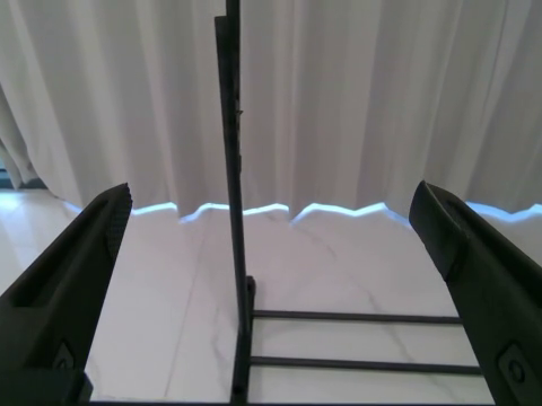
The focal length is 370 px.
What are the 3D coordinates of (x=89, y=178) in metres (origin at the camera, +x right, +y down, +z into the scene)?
(-0.699, -0.093, 1.359)

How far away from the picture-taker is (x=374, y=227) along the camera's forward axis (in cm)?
135.5

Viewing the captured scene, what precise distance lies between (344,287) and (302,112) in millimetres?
567

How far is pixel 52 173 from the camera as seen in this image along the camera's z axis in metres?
1.383

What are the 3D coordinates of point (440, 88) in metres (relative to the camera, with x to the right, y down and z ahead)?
(0.512, -0.347, 1.146)

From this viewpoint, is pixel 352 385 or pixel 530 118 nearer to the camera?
pixel 352 385

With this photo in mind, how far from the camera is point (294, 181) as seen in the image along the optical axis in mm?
1305

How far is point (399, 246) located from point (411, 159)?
0.980ft

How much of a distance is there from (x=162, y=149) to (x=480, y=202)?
3.893 feet

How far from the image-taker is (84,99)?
1.210m

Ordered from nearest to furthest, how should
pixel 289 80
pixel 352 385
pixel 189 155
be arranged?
pixel 352 385 < pixel 289 80 < pixel 189 155

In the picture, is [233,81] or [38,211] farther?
[38,211]

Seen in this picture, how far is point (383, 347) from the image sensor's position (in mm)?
931

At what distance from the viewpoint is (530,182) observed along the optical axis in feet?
4.446

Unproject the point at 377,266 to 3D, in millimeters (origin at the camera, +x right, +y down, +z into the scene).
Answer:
(336, 203, 1186)

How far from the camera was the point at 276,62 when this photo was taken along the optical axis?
114.3 cm

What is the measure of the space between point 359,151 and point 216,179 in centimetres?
52.6

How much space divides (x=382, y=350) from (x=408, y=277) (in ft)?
0.969

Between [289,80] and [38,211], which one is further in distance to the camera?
[38,211]

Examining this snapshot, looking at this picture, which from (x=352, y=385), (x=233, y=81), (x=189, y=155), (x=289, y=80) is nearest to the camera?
(x=233, y=81)

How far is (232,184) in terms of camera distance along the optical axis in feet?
1.953

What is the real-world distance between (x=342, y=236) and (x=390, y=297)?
0.957 feet

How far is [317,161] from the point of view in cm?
133.3
